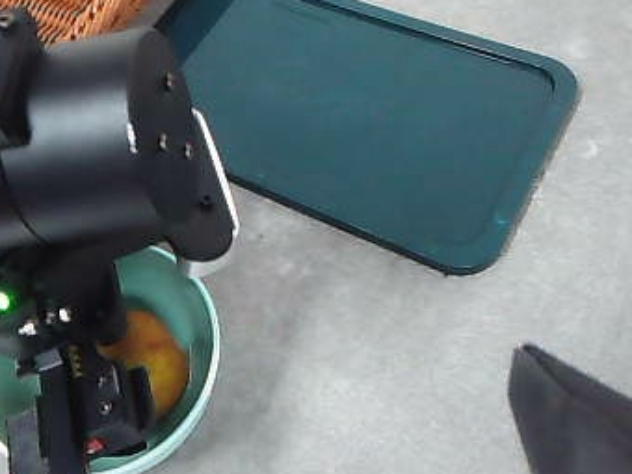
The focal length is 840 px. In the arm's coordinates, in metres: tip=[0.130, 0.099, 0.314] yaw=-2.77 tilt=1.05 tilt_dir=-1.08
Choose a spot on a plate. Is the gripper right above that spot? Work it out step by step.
Plate: at (372, 108)
Going straight down, the gripper lands: below the image
Offset right in the image ≈ 0.054 m
Offset up in the image ≈ 0.299 m
Image right, in the arm's axes = (cos(yaw), sin(yaw)) = (cos(-2.77), sin(-2.77)) = (-0.932, -0.363)
Image up, in the arm's axes = (-sin(yaw), cos(yaw)) = (0.363, -0.932)
Move = offset right * image right + offset up * image up = 0.054 * (-0.932, -0.363) + 0.299 * (0.363, -0.932) = (0.058, -0.298) m
Goal = tip + move = (0.130, 0.099) + (0.058, -0.298) = (0.188, -0.199) m
Length of the move = sqrt(0.058^2 + (-0.298)^2) = 0.304 m
Lined up (within 0.02 m)? 0.304 >= 0.02, so no
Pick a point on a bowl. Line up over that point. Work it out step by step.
Bowl: at (190, 344)
Going straight down, the gripper lands: below the image
Offset right in the image ≈ -0.053 m
Offset up in the image ≈ 0.136 m
Image right, in the arm's axes = (cos(yaw), sin(yaw)) = (cos(-2.77), sin(-2.77)) = (-0.932, -0.363)
Image up, in the arm's axes = (-sin(yaw), cos(yaw)) = (0.363, -0.932)
Move = offset right * image right + offset up * image up = -0.053 * (-0.932, -0.363) + 0.136 * (0.363, -0.932) = (0.099, -0.108) m
Goal = tip + move = (0.130, 0.099) + (0.099, -0.108) = (0.229, -0.009) m
Length of the move = sqrt(0.099^2 + (-0.108)^2) = 0.147 m
Lined up to begin with (within 0.02 m)? 0.147 >= 0.02, so no
